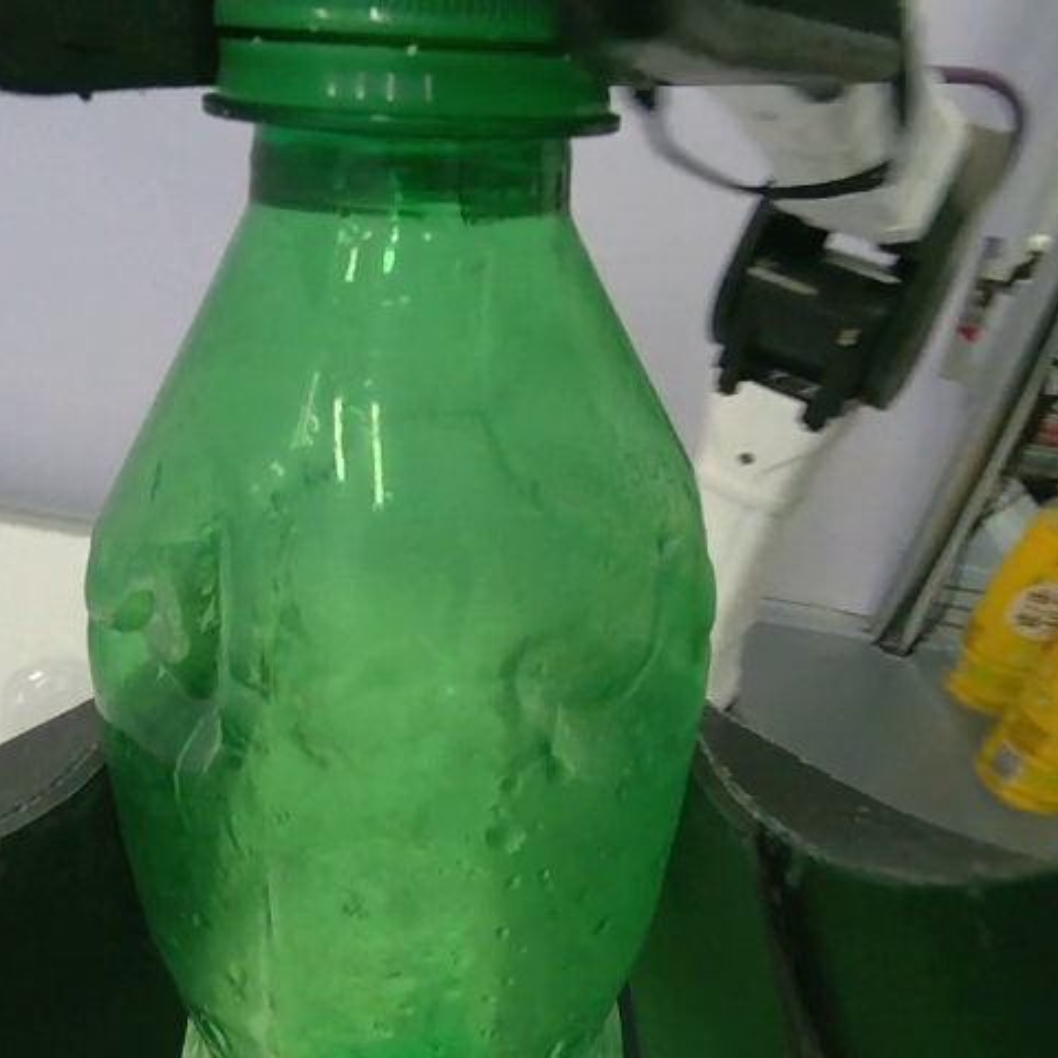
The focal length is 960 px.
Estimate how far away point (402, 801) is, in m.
0.076
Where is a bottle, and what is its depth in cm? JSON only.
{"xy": [1017, 618], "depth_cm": 73.2}
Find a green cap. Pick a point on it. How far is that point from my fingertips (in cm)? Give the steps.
Where the fingertips would meet: pixel (418, 649), depth ≈ 14.9 cm
Green cap: pixel (433, 67), depth ≈ 6.6 cm
Ahead = object depth − fingertip depth = 6.6 − 14.9 = -8.3 cm
Right of the fingertips ≈ 0.4 cm
Down from the fingertips ≈ -5.0 cm
Total distance = √(ahead² + right² + down²) = √((-8.3)² + 0.4² + (-5.0)²) = 9.7 cm
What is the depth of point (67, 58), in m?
0.056
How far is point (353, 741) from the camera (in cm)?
7.5
